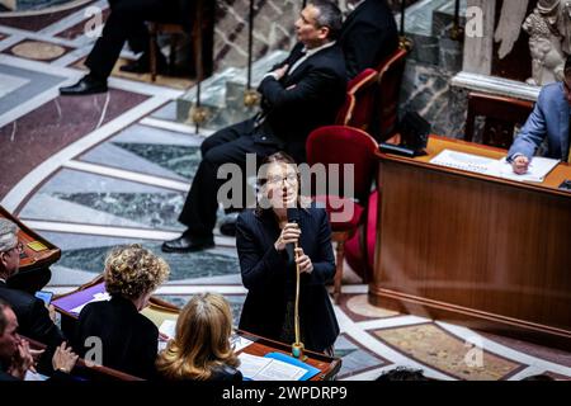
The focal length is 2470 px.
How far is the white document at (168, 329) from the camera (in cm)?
966.4
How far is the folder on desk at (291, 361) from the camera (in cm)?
906.2
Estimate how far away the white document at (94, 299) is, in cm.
1000.8
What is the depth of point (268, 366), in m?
8.961
